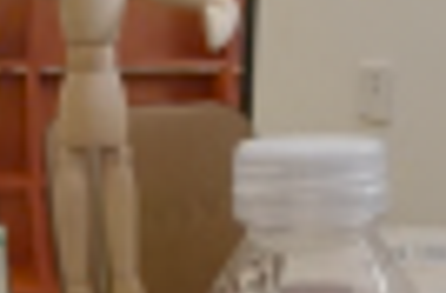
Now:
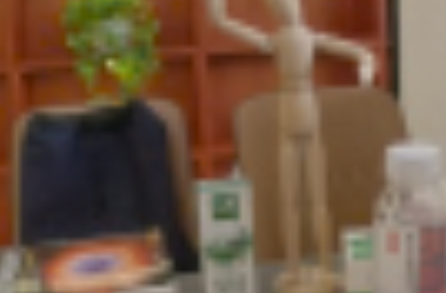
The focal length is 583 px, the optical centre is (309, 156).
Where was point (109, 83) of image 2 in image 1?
out of view
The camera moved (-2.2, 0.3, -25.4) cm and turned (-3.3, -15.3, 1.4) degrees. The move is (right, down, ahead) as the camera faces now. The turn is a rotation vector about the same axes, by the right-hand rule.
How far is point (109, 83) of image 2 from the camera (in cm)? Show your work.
Same point in image 1: out of view, so can't triangulate
Depth by eye ≈ 232.3 cm
